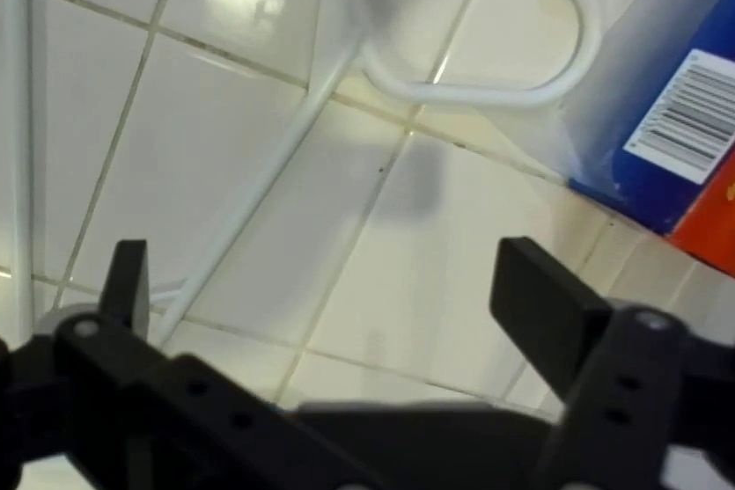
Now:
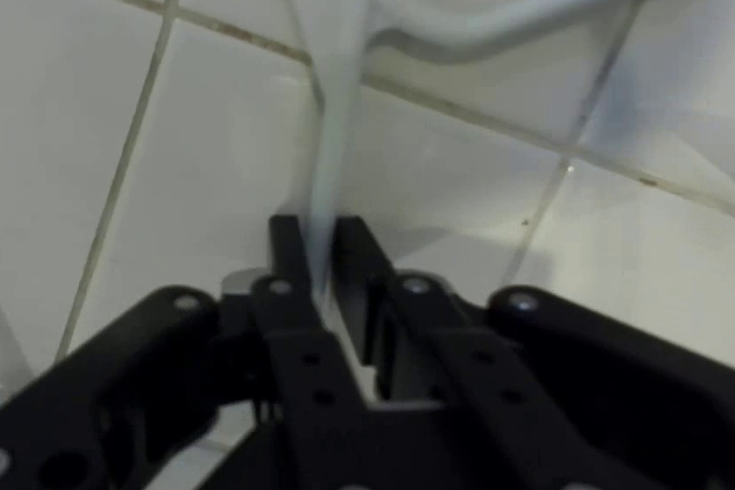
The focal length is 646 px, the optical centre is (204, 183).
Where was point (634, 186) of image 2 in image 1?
[450, 147]
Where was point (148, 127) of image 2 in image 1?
[137, 103]
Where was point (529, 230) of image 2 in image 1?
[383, 175]
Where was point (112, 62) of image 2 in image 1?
[114, 61]
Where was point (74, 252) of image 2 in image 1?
[86, 185]
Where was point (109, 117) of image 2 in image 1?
[111, 96]
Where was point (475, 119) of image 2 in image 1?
[350, 102]
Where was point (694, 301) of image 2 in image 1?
[491, 223]
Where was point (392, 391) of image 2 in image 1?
on the gripper
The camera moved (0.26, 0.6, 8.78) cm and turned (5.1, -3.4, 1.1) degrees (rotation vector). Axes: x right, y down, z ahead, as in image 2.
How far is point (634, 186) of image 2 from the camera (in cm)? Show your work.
Match in image 1: (450, 147)
Lens distortion: small
With the camera's turn undone = (450, 147) rotated by (-5.1, 3.4, -1.1) degrees = (494, 199)
Disparity in x = 494 - 634 = -140 px
Pixels from centre = 494 - 204 = 290 px
Depth = (focal length * move right - pixels from centre * move ahead) / disparity = (646 * 0.26 - 290 * 8.78) / (-140) = (167.96 - 2546.2) / (-140) = -2378.24 / (-140) = 17.0 cm
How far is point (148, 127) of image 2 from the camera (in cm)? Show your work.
Match in image 1: (137, 103)
Lens distortion: small
With the camera's turn undone = (137, 103) rotated by (-5.1, 3.4, -1.1) degrees = (175, 162)
Disparity in y = 162 - 127 = 35 px
Pixels from centre = 162 - 183 = -21 px
Depth = (focal length * move down - pixels from centre * move ahead) / disparity = (646 * 0.6 - (-21) * 8.78) / 35 = (387.6 - (-184.38)) / 35 = 571.98 / 35 = 16.3 cm
